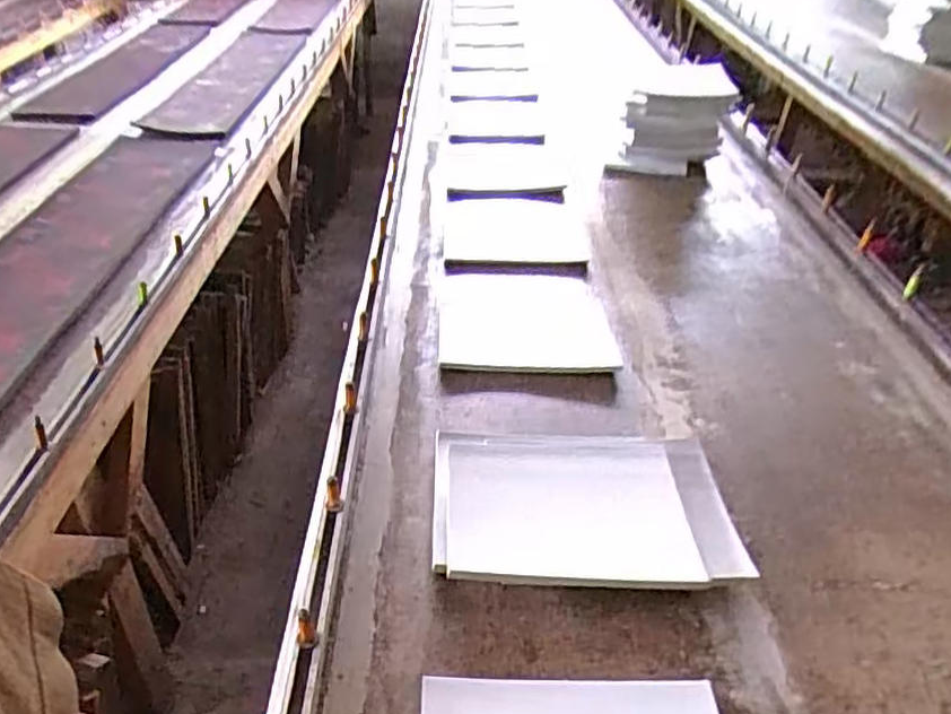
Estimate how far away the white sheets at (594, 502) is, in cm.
87.0
